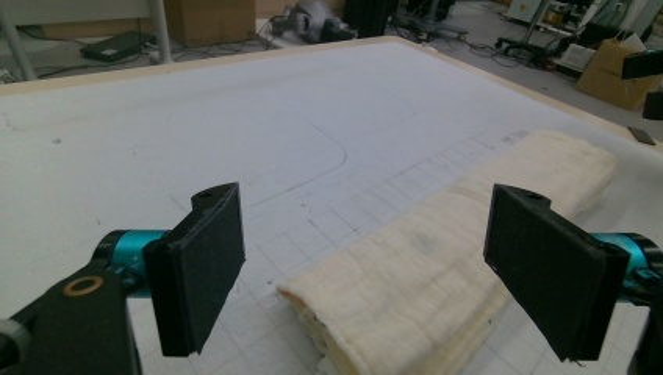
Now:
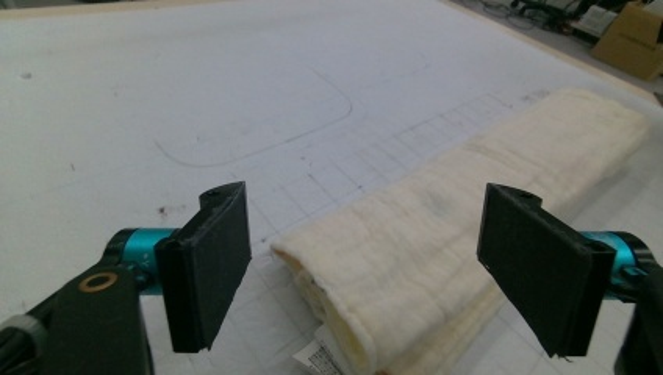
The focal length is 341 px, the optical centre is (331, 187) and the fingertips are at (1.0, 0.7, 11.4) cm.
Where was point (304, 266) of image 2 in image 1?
[306, 304]
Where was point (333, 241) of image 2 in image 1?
[332, 280]
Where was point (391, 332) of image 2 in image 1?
[384, 360]
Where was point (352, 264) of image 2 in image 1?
[349, 301]
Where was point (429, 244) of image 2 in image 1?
[417, 280]
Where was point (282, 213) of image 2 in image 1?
[286, 256]
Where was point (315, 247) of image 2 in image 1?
[315, 287]
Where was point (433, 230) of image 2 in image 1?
[421, 267]
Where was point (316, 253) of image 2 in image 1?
[317, 292]
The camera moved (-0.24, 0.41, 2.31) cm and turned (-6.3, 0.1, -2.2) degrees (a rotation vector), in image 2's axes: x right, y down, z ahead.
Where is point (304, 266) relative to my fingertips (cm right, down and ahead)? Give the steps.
In image 1: (306, 304)
Lens distortion: small
Without the rotation = (306, 304) rotated by (6.3, -0.1, 2.2) degrees = (303, 262)
Parallax in y = 262 - 266 = -4 px, too small to triangulate
Depth ≈ 14.0 cm
Right of the camera = (x - centre x) × depth / focal length = (304 - 331) × 14.0 / 341 = -1.1 cm
Down from the camera = (y - centre y) × depth / focal length = (266 - 187) × 14.0 / 341 = 3.2 cm
From the fingertips = (right, down, depth) - fingertips = (-1.1, 3.2, 14.0) - (1.0, 0.7, 11.4) = (-2.1, 2.5, 2.6) cm
Between the fingers? no
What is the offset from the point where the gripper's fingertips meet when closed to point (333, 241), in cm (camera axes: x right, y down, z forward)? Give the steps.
In image 1: (332, 280)
Lens distortion: small
Without the rotation = (332, 280) rotated by (6.3, -0.1, 2.2) degrees = (329, 241)
Parallax in x = 329 - 333 = -4 px, too small to triangulate
Depth ≈ 15.2 cm
Right of the camera = (x - centre x) × depth / focal length = (333 - 331) × 15.2 / 341 = 0.1 cm
Down from the camera = (y - centre y) × depth / focal length = (241 - 187) × 15.2 / 341 = 2.4 cm
From the fingertips = (right, down, depth) - fingertips = (0.1, 2.4, 15.2) - (1.0, 0.7, 11.4) = (-0.9, 1.7, 3.8) cm
Between the fingers? no
